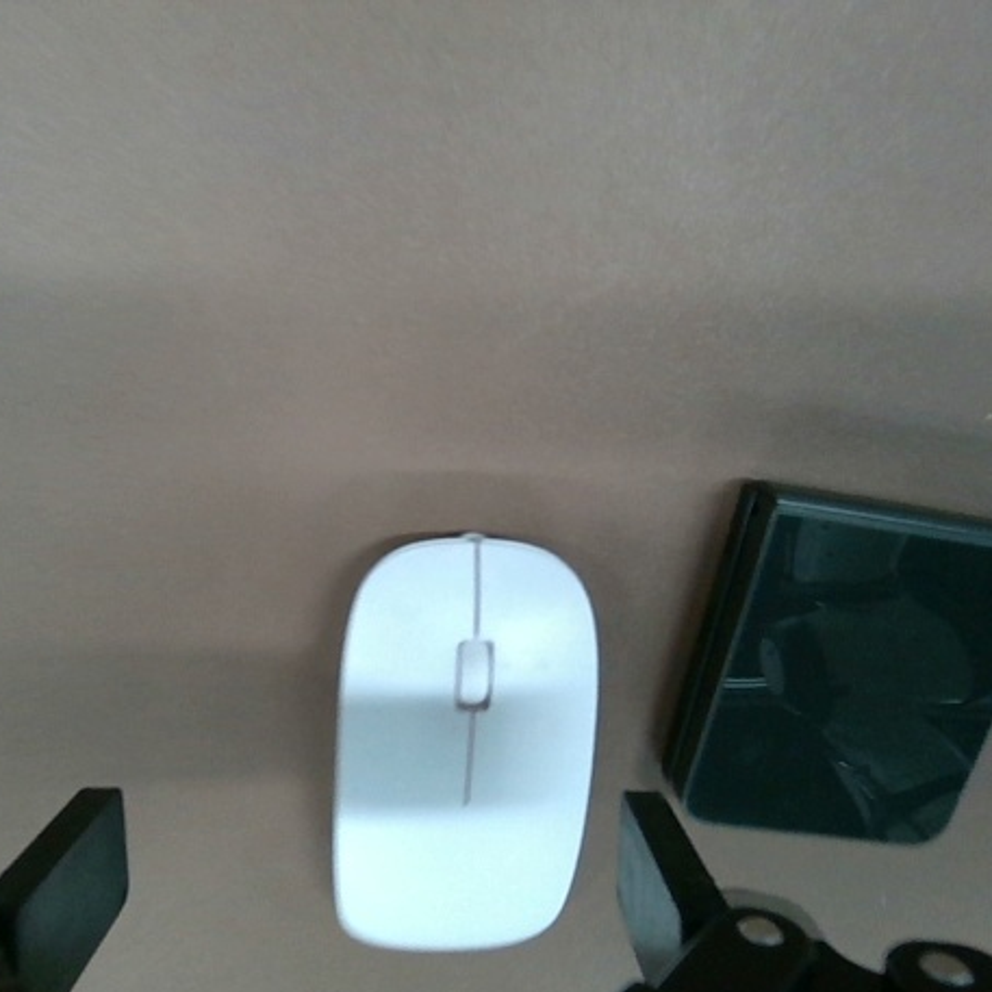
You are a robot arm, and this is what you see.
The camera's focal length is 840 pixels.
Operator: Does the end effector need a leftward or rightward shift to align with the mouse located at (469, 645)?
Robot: right
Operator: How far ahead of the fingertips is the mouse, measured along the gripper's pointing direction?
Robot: 18 mm
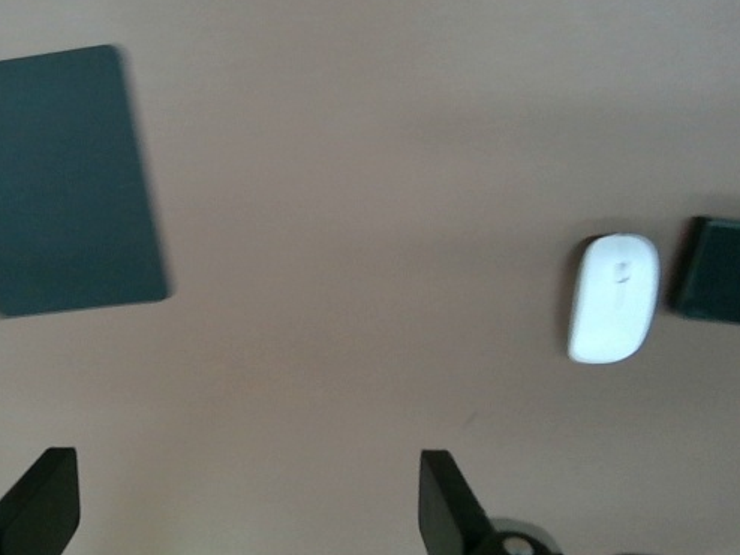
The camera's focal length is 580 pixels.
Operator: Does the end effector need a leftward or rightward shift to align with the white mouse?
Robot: right
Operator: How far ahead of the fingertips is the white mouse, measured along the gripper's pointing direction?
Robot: 303 mm
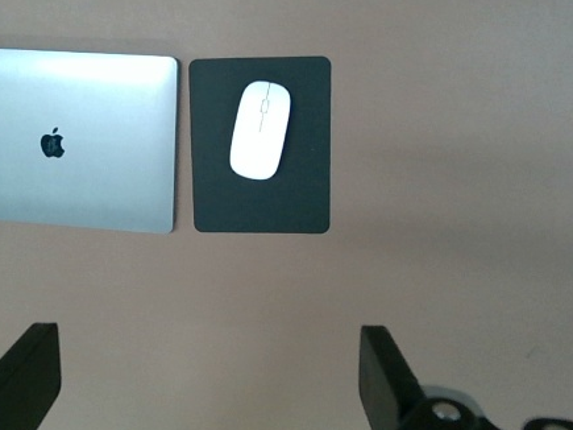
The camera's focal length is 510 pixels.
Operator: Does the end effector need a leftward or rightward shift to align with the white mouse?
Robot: right
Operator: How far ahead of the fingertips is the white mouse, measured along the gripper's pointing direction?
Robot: 423 mm
